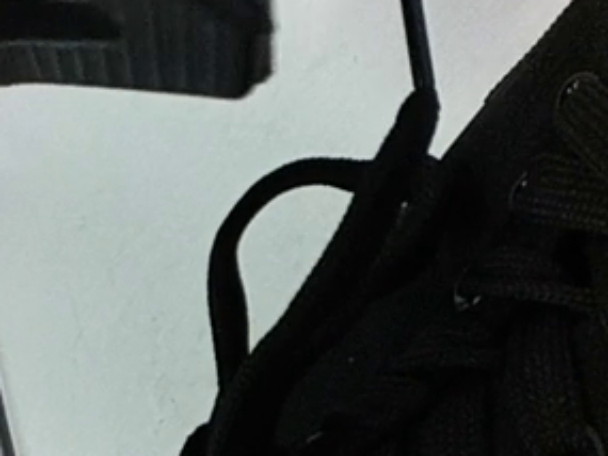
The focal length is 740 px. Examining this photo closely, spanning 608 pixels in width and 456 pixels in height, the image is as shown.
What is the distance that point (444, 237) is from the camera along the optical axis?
0.398ft

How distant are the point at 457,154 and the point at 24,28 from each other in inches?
3.03

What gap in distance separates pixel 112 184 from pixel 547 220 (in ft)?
0.696

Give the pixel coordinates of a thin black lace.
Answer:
(225, 292)

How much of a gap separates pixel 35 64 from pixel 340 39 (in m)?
0.131

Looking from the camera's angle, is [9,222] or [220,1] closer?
[220,1]

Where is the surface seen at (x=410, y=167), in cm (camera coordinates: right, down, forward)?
(1.9, -1.1, 13.1)

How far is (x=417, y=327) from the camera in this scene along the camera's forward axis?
0.110 meters

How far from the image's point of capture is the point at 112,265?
0.268 m

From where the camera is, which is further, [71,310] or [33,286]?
[33,286]

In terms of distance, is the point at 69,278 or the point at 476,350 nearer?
the point at 476,350

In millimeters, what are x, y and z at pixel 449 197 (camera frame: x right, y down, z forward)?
(25, -5, 126)

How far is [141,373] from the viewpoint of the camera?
0.239 m

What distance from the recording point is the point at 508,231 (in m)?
0.107

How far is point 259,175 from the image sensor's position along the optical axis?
0.216 m

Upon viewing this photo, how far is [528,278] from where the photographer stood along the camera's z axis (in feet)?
0.322

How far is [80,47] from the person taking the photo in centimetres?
8.1

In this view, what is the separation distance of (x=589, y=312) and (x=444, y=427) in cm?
2.5
